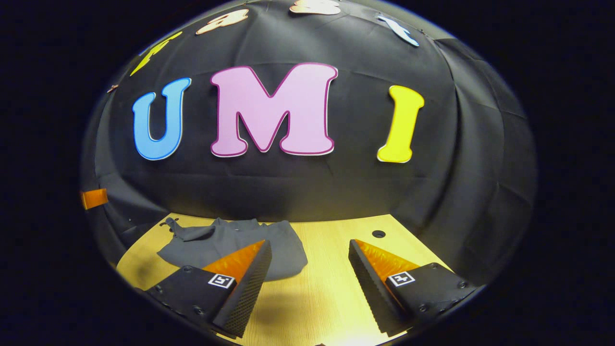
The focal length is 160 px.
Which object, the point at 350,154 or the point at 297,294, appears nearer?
the point at 297,294

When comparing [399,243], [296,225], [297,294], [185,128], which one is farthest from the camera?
[296,225]

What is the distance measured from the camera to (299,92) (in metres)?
0.355

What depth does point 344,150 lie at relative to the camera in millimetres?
449

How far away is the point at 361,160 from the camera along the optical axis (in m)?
0.473

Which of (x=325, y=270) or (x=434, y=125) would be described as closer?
(x=325, y=270)

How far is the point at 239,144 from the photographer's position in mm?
398

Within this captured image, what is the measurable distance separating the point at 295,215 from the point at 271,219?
0.101 m

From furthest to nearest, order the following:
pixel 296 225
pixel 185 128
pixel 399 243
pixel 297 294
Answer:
pixel 296 225 > pixel 399 243 > pixel 185 128 > pixel 297 294

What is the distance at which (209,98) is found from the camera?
0.321 metres

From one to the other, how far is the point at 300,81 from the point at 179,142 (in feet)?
1.394

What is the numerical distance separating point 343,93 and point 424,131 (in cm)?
35.6

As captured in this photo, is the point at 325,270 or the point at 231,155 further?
the point at 231,155

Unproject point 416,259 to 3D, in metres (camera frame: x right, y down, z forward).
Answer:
(0.341, 0.296, 0.334)

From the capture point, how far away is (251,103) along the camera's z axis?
1.150 feet

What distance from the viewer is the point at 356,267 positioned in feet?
0.363

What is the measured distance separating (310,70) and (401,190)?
0.593 m

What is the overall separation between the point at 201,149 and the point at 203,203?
10.29 inches

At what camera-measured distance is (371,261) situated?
0.323 feet

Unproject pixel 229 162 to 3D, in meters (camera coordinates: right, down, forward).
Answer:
(-0.240, -0.051, 0.424)

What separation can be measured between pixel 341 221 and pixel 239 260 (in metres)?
0.559

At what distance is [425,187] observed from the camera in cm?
57.1

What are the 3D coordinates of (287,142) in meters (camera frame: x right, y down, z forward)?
(-0.060, -0.108, 0.414)
